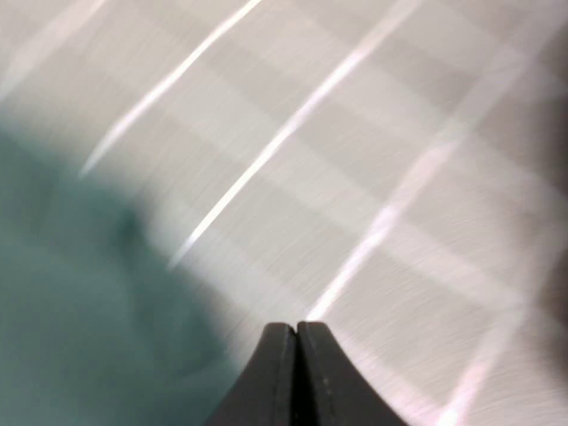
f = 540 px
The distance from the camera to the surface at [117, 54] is 19.9 cm.
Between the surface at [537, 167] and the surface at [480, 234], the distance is 3.2 cm.
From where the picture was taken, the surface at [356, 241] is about 16.6 cm away.
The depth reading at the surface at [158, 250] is 17.0 cm.
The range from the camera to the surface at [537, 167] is 17.3 cm.
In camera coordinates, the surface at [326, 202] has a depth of 17.0 cm.
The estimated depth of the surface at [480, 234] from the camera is 16.3 cm.
